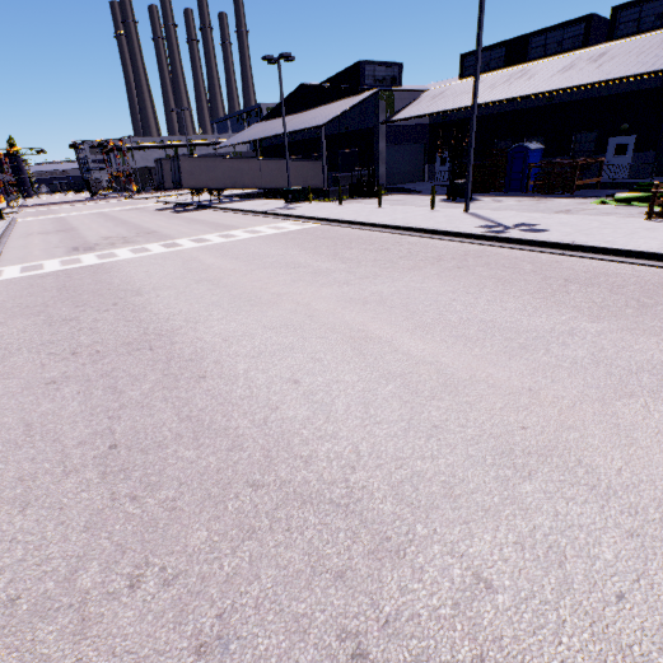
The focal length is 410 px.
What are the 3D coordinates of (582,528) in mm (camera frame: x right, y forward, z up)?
(2074, 3527, -1648)

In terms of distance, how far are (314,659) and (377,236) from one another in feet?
52.1

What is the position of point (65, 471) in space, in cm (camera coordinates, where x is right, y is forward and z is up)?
(-301, 436, -158)

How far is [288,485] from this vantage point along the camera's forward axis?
13.4 feet

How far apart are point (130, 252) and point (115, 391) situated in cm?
1344

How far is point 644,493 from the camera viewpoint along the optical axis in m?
3.87

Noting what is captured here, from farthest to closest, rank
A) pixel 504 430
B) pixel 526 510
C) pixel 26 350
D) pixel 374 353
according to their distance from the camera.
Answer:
pixel 26 350
pixel 374 353
pixel 504 430
pixel 526 510

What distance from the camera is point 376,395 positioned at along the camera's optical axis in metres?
5.61

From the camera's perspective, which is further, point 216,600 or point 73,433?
point 73,433

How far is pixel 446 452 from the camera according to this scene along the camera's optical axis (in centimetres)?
447

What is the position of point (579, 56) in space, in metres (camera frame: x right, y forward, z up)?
(15.59, 27.35, 17.39)

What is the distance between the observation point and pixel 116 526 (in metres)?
3.64

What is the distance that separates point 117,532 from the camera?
3.58 meters

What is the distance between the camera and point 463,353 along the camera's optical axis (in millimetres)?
6674

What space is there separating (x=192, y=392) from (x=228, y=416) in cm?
96

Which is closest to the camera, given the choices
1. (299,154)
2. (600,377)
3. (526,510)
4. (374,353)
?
(526,510)

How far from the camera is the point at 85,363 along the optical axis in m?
7.00

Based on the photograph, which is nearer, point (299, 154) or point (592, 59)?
point (592, 59)

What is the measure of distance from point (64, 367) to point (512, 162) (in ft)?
95.1

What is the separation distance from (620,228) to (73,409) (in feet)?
52.6

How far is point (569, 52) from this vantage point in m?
30.7

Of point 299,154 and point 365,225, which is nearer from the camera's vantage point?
point 365,225

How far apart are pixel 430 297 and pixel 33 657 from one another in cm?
853
